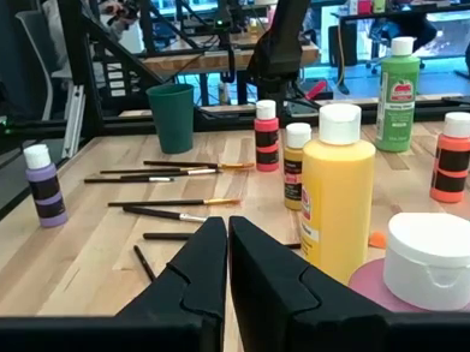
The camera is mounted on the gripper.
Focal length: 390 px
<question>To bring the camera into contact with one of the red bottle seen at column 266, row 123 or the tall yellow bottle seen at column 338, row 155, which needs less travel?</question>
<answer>The tall yellow bottle.</answer>
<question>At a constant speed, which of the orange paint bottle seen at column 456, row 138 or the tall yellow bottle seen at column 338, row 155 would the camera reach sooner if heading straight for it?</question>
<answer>The tall yellow bottle.</answer>
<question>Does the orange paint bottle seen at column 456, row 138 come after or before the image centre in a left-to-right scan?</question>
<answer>After.</answer>
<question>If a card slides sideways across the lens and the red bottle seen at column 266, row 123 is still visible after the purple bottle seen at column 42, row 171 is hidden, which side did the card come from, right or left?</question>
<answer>Left.</answer>
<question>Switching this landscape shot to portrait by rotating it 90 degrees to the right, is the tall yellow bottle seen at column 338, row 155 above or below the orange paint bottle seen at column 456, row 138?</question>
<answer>Above.</answer>
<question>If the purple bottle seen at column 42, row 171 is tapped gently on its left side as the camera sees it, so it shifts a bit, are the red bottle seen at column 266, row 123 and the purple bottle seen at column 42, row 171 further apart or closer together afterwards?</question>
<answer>Closer together.</answer>
